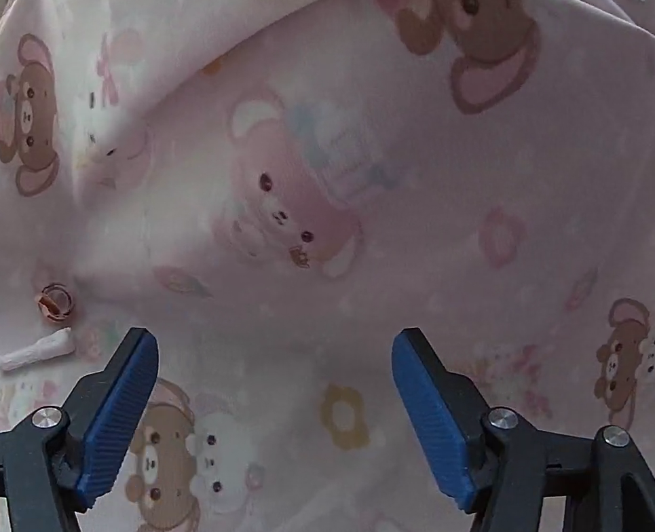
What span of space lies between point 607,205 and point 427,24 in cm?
10.7

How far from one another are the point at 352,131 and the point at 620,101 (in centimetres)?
9.9

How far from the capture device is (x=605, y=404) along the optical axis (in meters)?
0.21

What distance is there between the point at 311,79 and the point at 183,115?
6.0 cm

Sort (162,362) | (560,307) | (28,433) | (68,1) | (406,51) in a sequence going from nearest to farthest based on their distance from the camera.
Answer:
1. (28,433)
2. (406,51)
3. (68,1)
4. (560,307)
5. (162,362)

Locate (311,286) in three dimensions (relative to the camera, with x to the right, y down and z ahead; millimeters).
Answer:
(-7, 9, 190)

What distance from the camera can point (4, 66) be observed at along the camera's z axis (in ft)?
0.56

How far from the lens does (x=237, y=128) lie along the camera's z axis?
14.5 cm

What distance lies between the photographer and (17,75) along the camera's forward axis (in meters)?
0.18

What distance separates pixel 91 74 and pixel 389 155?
0.13 metres

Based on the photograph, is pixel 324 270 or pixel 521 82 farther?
pixel 324 270

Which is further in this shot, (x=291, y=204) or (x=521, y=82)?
(x=291, y=204)

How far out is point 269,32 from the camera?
11.7 centimetres

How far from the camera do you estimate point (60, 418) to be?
68 millimetres

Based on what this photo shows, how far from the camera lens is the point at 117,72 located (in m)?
0.13

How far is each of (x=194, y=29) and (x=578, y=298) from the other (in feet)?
0.66

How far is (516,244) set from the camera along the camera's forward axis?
0.16m

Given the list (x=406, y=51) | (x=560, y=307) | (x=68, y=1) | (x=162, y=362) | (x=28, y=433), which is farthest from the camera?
(x=162, y=362)

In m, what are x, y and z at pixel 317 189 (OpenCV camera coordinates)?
(-0.003, -0.027, 0.147)

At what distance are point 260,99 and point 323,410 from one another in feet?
0.49

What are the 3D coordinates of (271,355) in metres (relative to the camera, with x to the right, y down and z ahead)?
(-0.029, 0.048, 0.219)

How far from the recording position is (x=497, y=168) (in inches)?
5.28

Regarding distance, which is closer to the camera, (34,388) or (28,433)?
(28,433)
